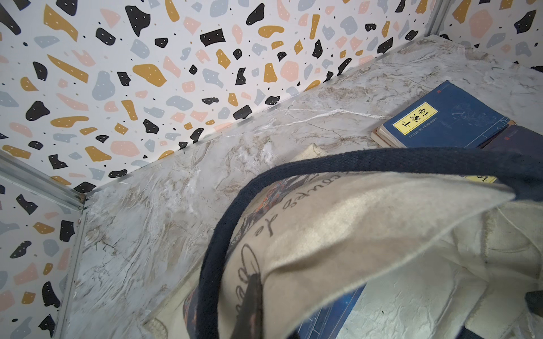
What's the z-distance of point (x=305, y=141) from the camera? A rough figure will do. ~468 millimetres.
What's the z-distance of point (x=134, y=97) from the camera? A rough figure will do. ~431 millimetres.
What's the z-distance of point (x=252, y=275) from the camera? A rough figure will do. ~83 millimetres.
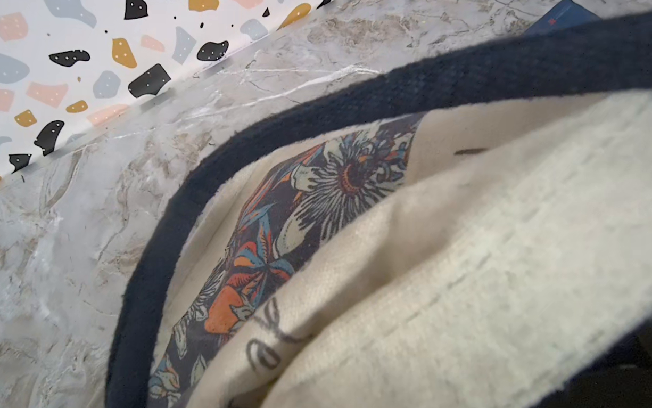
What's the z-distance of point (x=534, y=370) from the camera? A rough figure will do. ~63 millimetres.
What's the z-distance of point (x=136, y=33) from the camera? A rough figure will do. ~415 millimetres.
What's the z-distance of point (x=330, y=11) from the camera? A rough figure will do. ~534 millimetres.
